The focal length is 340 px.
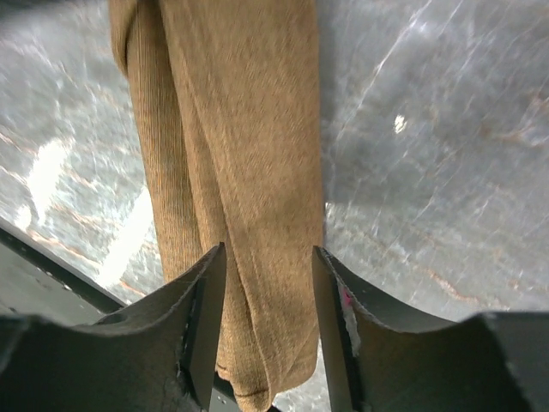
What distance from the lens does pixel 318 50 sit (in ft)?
0.47

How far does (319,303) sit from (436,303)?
0.10 m

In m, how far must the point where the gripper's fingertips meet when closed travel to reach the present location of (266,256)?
0.02

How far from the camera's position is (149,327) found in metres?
0.06

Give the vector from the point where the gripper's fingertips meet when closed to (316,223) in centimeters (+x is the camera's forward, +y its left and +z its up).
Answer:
(2.1, -2.4, 1.2)

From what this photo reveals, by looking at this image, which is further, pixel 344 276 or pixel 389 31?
pixel 389 31

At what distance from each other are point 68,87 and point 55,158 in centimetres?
4.7

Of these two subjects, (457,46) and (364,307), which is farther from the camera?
(457,46)

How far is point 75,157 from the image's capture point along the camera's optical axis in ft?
0.65

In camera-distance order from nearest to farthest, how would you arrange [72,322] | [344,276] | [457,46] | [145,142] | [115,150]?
[344,276], [457,46], [145,142], [115,150], [72,322]

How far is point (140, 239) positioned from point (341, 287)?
0.16 metres

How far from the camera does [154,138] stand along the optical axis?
0.16 metres

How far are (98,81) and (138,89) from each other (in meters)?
0.04

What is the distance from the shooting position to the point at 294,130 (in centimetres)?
14.7

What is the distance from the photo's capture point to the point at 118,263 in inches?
9.08

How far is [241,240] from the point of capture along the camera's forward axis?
0.531ft

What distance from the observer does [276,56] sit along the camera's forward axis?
13.5cm

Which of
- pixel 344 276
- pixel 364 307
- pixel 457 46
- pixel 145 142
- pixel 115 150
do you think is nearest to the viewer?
pixel 364 307

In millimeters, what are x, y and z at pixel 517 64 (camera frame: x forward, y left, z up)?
(131, -97, 56)

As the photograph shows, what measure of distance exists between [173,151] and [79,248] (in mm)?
126

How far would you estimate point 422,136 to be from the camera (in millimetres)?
151

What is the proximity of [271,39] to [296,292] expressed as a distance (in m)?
0.12

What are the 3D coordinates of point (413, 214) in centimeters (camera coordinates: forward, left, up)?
(16.8, -7.1, -0.4)

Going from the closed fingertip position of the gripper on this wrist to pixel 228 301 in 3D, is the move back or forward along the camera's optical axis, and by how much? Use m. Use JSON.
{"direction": "forward", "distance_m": 0.021}

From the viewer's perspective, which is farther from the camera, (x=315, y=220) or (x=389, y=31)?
(x=315, y=220)

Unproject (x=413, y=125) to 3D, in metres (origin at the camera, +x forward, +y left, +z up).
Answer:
(0.150, -0.063, 0.036)

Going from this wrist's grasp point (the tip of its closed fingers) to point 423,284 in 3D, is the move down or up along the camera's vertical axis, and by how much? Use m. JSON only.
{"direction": "down", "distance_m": 0.022}
